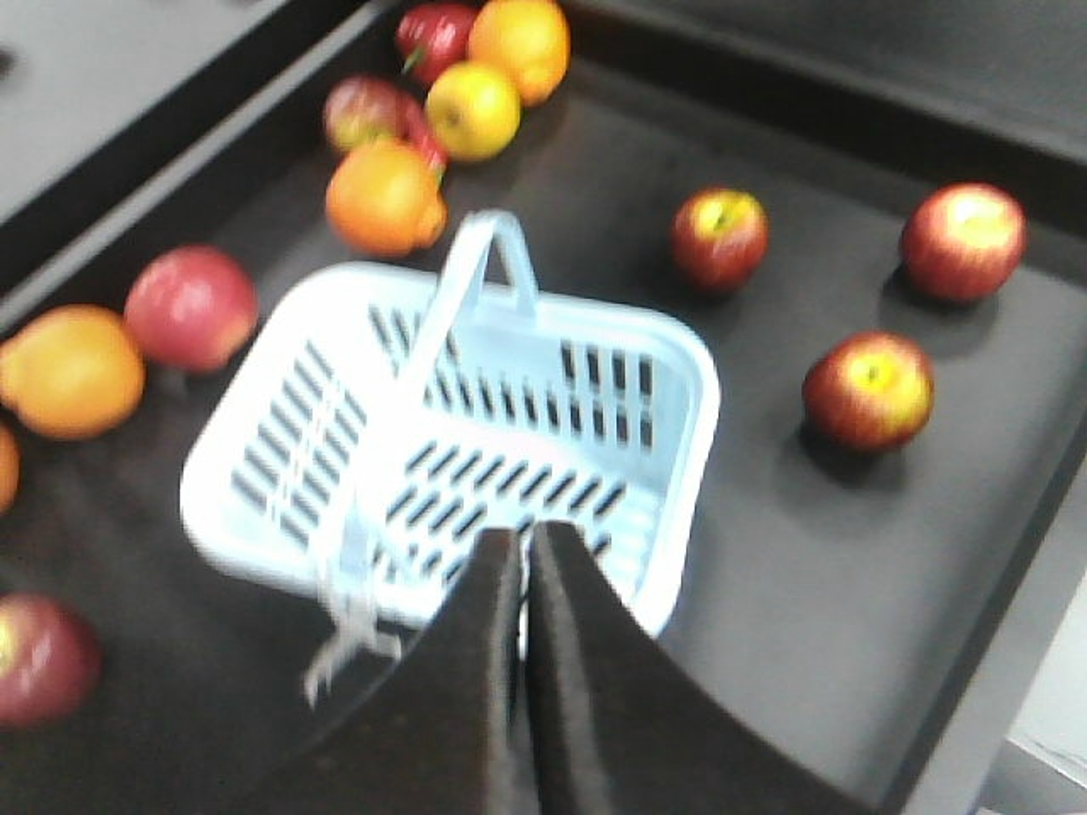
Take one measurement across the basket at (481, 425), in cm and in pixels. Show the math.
True size ≈ 27.3 cm
Opposite edges: (244, 362), (698, 483)
Size in the image = √((698 − 244)² + (483 − 362)²) = 470 px
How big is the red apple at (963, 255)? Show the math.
True size ≈ 8.2 cm
Opposite edges: (963, 184), (963, 301)
Size in the image = 301 − 184 = 117 px
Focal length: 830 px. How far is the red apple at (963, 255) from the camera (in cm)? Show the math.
Depth = focal length × true size ÷ size in the image = 830 × 8.2 ÷ 117 = 58.2 cm
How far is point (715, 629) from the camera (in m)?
0.526
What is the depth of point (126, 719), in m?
0.549
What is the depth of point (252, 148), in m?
0.763
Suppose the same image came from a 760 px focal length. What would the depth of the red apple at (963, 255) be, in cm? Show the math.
Depth = focal length × true size ÷ size in the image = 760 × 8.2 ÷ 117 = 53.3 cm
